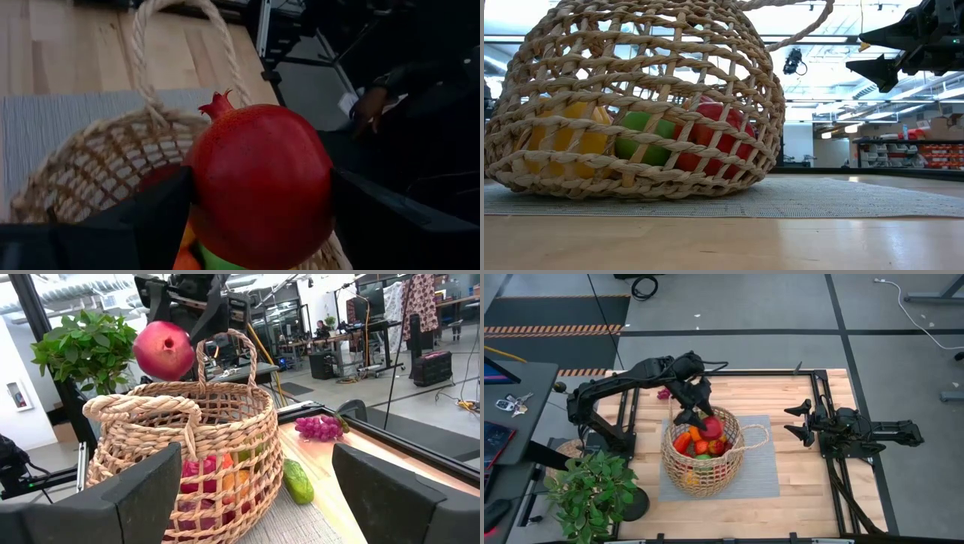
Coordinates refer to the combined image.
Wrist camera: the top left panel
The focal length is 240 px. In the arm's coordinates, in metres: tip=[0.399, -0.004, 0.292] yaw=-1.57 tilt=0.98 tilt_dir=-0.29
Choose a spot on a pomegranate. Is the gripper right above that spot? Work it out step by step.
Pomegranate: at (258, 184)
Going straight down, the gripper lands at: (264, 179)
Offset right in the picture ≈ -0.010 m
Offset up in the picture ≈ -0.009 m
Picture right, in the arm's axes = (cos(yaw), sin(yaw)) = (cos(-1.57), sin(-1.57)) = (0.001, -1.000)
Picture up, in the arm's axes = (-sin(yaw), cos(yaw)) = (1.000, 0.001)
Move = offset right · picture right + offset up · picture up = -0.010 · (0.001, -1.000) + (-0.009) · (1.000, 0.001) = (-0.009, 0.010) m
Goal = tip + move = (0.399, -0.004) + (-0.009, 0.010) = (0.390, 0.006) m
Distance to move = √((-0.009)² + 0.010²) = 0.013 m
Lined up (within 0.02 m)? 0.013 < 0.02, so yes
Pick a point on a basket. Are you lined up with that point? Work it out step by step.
Basket: at (89, 162)
Going straight down, the gripper lands at: (264, 179)
Offset right in the picture ≈ -0.111 m
Offset up in the picture ≈ 0.074 m
Picture right, in the arm's axes = (cos(yaw), sin(yaw)) = (cos(-1.57), sin(-1.57)) = (0.001, -1.000)
Picture up, in the arm's axes = (-sin(yaw), cos(yaw)) = (1.000, 0.001)
Move = offset right · picture right + offset up · picture up = -0.111 · (0.001, -1.000) + 0.074 · (1.000, 0.001) = (0.074, 0.111) m
Goal = tip + move = (0.399, -0.004) + (0.074, 0.111) = (0.473, 0.107) m
Distance to move = √(0.074² + 0.111²) = 0.133 m
Lined up (within 0.02 m)? 0.133 ≥ 0.02, so no
